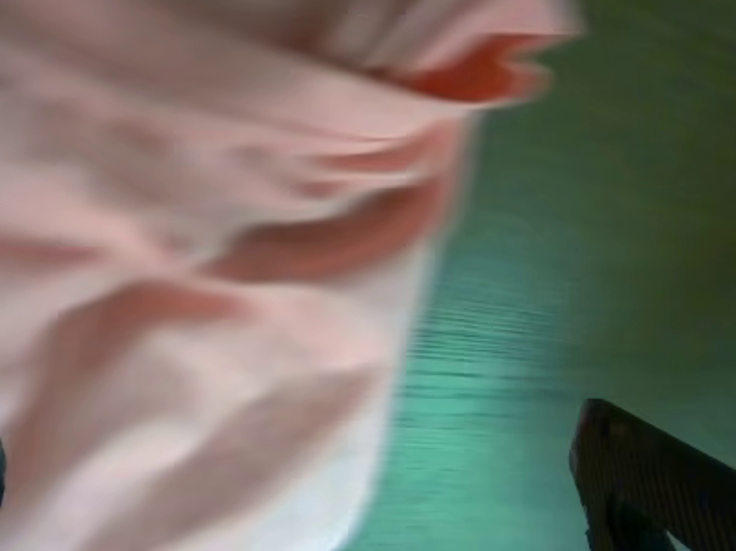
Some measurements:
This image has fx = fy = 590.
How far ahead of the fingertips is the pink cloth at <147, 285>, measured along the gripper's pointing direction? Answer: Approx. 39 millimeters.
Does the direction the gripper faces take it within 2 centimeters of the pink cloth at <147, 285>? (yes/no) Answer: No.
